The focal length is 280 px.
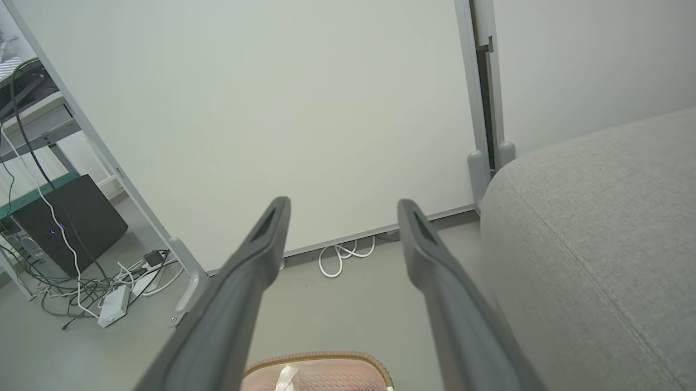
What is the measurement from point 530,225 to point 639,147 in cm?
16.6

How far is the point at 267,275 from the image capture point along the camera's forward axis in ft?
0.277

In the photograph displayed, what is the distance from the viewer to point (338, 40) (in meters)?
0.600

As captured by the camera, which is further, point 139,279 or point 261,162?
point 139,279

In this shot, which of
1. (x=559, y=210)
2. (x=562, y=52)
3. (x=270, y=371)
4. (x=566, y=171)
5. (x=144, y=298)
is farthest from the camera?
(x=144, y=298)

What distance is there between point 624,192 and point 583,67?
511 millimetres

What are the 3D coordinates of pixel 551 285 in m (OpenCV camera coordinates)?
(0.210, 0.093, 0.277)

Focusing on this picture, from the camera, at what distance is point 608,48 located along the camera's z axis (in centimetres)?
58.1

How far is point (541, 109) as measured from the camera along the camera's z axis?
65.9 cm

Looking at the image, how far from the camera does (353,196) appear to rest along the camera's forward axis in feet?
2.588

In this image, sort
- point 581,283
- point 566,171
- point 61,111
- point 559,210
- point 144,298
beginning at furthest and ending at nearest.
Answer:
1. point 144,298
2. point 61,111
3. point 566,171
4. point 559,210
5. point 581,283

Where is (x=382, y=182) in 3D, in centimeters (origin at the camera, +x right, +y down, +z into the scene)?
(9.5, -3.5, 76.6)

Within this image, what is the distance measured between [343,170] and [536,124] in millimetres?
505

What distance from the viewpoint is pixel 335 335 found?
668 mm

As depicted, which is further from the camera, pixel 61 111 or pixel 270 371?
pixel 61 111

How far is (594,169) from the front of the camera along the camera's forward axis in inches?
12.70

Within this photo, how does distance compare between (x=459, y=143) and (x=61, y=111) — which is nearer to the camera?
(x=459, y=143)

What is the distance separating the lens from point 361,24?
583mm

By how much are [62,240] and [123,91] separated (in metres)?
1.330

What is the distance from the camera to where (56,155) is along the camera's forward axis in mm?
1635

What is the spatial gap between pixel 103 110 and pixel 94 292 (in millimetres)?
1043

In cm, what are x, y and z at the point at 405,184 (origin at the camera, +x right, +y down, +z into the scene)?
(15.9, -3.0, 76.6)

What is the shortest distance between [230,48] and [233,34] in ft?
0.108
